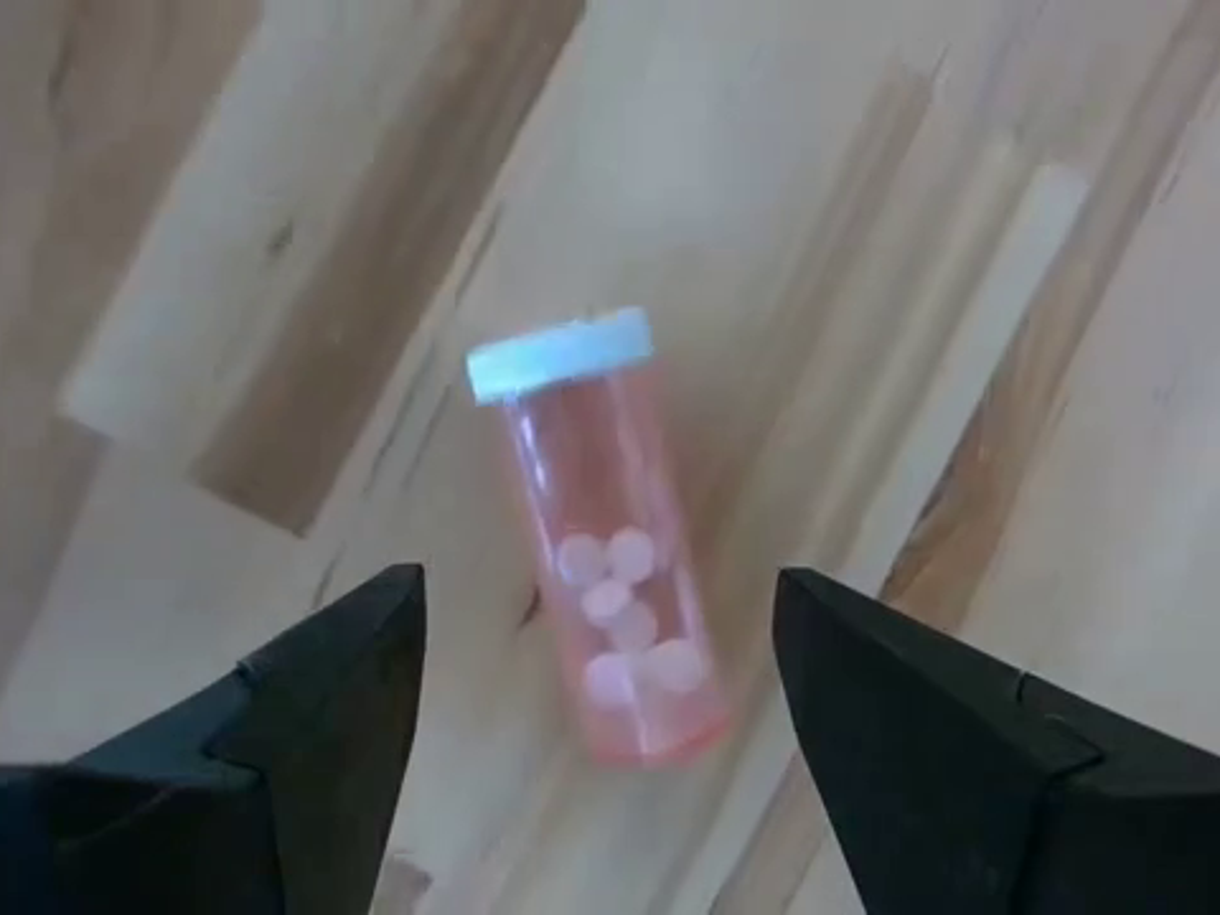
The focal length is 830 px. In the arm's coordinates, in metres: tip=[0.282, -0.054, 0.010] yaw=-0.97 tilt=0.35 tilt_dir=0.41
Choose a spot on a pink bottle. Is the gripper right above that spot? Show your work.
Pink bottle: pixel (606, 545)
Spot straight below the gripper: (595, 582)
Gap right in the image ≈ 0.001 m
Gap up in the image ≈ 0.005 m
Image right, in the arm's axes = (cos(yaw), sin(yaw)) = (cos(-0.97), sin(-0.97)) = (0.565, -0.825)
Image up, in the arm's axes = (-sin(yaw), cos(yaw)) = (0.825, 0.565)
Move = gap right · image right + gap up · image up = 0.001 · (0.565, -0.825) + 0.005 · (0.825, 0.565) = (0.005, 0.002) m
Target = tip + move = (0.282, -0.054) + (0.005, 0.002) = (0.287, -0.052) m
Distance to move = √(0.005² + 0.002²) = 0.005 m
Lined up (within 0.02 m)? 0.005 < 0.02, so yes
